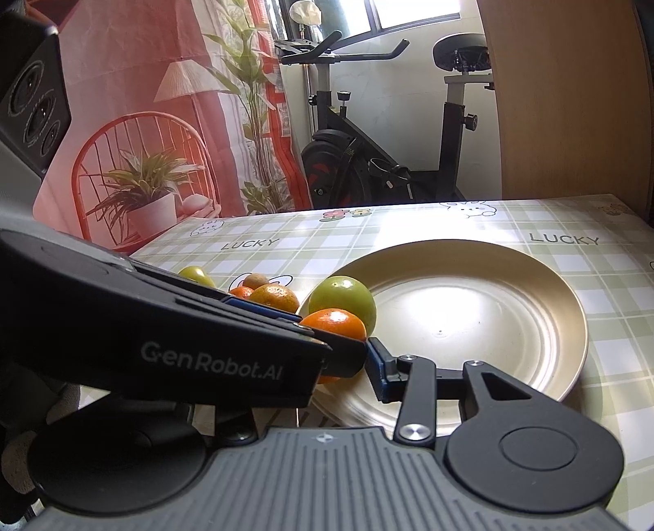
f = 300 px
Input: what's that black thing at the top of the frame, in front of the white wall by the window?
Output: an exercise bike
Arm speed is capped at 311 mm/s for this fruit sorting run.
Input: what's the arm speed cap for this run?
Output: 311 mm/s
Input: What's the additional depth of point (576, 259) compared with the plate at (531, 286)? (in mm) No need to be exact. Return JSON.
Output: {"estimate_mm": 32}
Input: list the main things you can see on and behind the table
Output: fruit, round plate, checkered tablecloth, exercise bike, printed curtain
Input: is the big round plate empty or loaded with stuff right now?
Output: mostly empty
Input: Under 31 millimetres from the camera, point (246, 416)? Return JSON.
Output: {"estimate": false}
